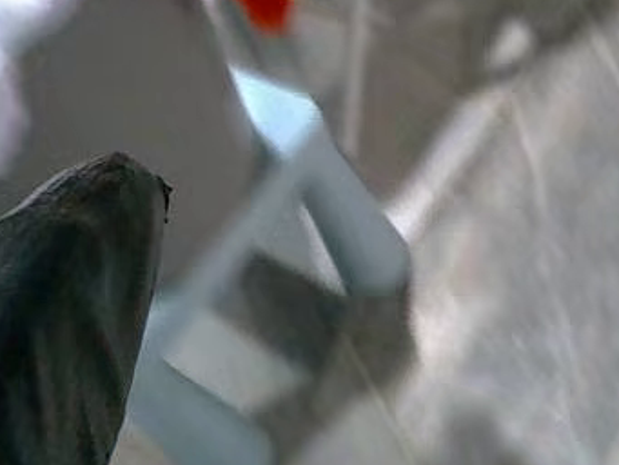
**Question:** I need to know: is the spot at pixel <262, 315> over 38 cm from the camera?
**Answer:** yes

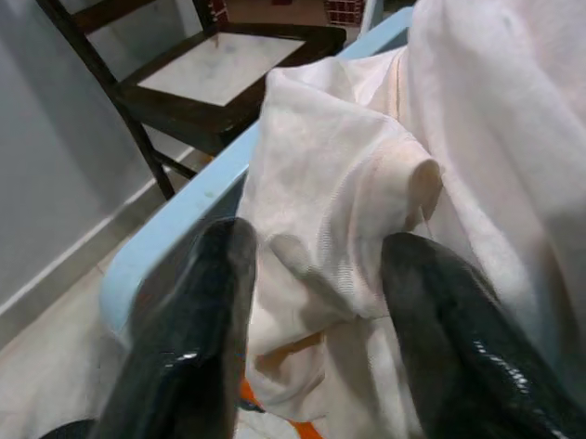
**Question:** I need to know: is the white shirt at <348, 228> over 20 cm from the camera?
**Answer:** no

